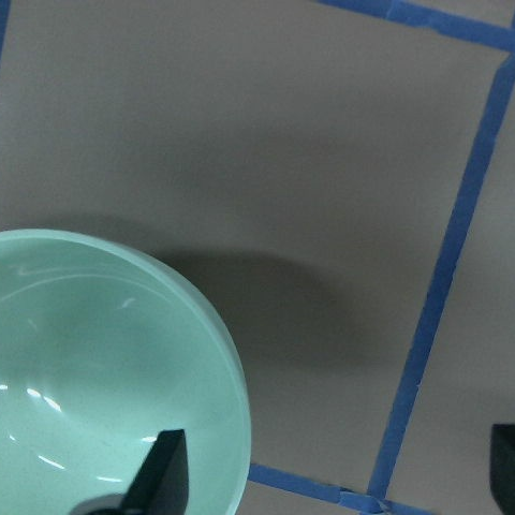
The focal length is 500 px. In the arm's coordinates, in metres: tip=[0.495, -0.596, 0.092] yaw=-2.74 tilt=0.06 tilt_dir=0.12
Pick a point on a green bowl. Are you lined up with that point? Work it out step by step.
Green bowl: pixel (87, 349)
Spot straight below the gripper: (334, 359)
Gap right in the image: about -0.121 m
Gap up in the image: about 0.008 m
Image right, in the arm's axes = (cos(yaw), sin(yaw)) = (cos(-2.74), sin(-2.74)) = (-0.920, -0.391)
Image up, in the arm's axes = (-sin(yaw), cos(yaw)) = (0.391, -0.920)
Move = gap right * image right + gap up * image up = -0.121 * (-0.920, -0.391) + 0.008 * (0.391, -0.920) = (0.114, 0.040) m
Goal = tip + move = (0.495, -0.596) + (0.114, 0.040) = (0.609, -0.556) m
Distance to move = sqrt(0.114^2 + 0.040^2) = 0.121 m
Lined up (within 0.02 m)? 0.121 >= 0.02, so no
